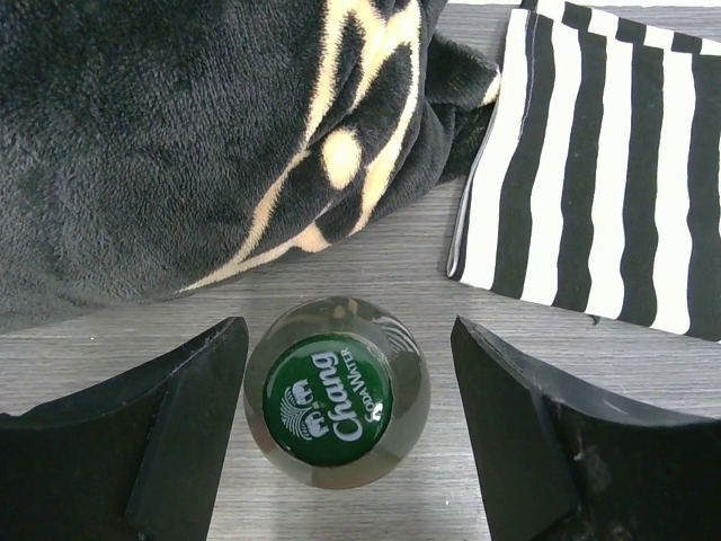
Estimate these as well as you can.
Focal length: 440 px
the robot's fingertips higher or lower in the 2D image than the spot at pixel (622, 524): Higher
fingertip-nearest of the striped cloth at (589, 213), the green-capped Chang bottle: The green-capped Chang bottle
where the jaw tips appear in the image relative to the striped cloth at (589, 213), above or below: Below
